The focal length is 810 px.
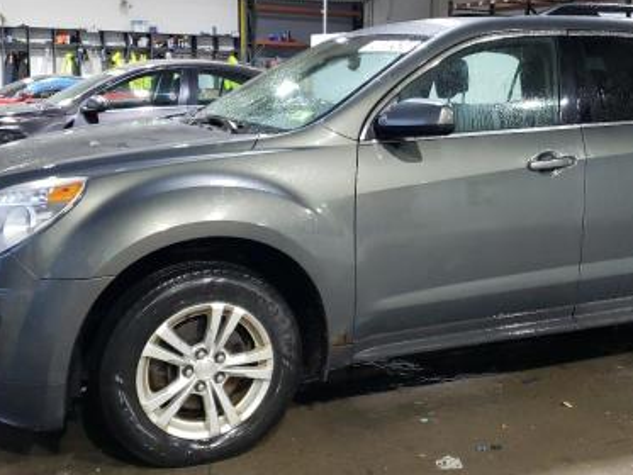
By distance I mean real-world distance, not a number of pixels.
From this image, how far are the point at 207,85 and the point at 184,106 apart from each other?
32 cm

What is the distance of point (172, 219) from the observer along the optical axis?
2.81 metres

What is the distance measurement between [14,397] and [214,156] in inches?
40.9

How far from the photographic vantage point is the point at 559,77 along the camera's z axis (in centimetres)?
344

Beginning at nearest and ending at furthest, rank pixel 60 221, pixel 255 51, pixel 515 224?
pixel 60 221, pixel 515 224, pixel 255 51

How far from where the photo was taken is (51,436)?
3345 millimetres

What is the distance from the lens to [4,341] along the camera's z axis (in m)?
2.78

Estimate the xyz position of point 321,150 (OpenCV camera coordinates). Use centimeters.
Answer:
(2, -33, 302)

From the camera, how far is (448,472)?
2.98 metres

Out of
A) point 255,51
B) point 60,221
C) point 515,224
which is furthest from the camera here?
point 255,51

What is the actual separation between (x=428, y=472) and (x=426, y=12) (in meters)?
20.9

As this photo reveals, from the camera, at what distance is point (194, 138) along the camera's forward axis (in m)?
3.14

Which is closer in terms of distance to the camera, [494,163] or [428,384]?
[494,163]

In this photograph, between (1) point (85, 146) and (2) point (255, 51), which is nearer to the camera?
(1) point (85, 146)

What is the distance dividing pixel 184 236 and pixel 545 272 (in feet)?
5.03

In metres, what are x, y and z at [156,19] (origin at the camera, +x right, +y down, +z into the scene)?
(-3.84, -5.28, 19.63)

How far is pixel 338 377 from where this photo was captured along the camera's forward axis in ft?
12.9

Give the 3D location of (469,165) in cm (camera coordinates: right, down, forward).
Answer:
(61, -29, 319)

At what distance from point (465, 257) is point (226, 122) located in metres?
1.14

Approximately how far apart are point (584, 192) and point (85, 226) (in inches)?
79.1

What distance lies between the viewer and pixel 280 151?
2.98m

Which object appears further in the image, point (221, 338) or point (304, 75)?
point (304, 75)

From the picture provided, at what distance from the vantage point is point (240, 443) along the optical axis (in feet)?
10.1
